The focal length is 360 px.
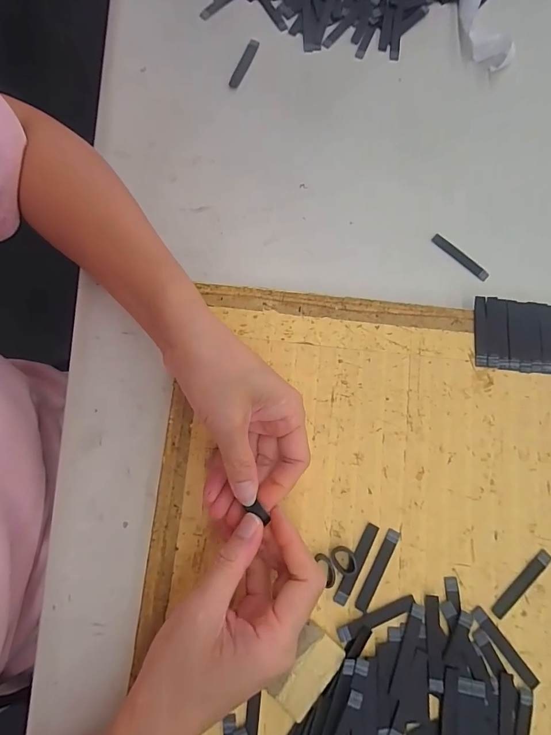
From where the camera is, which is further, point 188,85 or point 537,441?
point 188,85

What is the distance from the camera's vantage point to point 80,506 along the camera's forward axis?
0.285 meters

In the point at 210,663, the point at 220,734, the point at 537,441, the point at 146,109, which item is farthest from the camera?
the point at 146,109

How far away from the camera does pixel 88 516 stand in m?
0.284

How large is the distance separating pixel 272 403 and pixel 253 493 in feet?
0.205

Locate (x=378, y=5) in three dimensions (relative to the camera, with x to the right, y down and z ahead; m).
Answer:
(0.110, -0.386, 0.386)

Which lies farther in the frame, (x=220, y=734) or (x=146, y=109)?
(x=146, y=109)

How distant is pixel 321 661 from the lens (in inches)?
9.87

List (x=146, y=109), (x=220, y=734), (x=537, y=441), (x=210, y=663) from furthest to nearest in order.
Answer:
(x=146, y=109)
(x=537, y=441)
(x=220, y=734)
(x=210, y=663)

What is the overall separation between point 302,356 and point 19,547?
10.21 inches

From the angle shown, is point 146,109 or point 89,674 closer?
point 89,674

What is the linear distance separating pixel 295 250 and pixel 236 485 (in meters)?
0.215

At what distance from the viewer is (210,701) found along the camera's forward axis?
19.0 cm

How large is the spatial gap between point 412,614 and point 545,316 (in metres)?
0.262

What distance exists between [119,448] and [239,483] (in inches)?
4.66

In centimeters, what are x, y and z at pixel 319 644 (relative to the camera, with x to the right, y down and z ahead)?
(3.1, 19.5, 25.4)

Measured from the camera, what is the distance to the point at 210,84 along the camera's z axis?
0.363 metres

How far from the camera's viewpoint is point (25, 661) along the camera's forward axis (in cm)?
34.0

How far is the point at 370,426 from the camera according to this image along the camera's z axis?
28.9cm

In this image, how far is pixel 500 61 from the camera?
373 mm

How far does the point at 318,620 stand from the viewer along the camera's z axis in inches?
10.26

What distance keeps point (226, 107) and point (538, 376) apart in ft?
1.252

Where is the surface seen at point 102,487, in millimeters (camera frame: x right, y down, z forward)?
(-138, 96, 288)
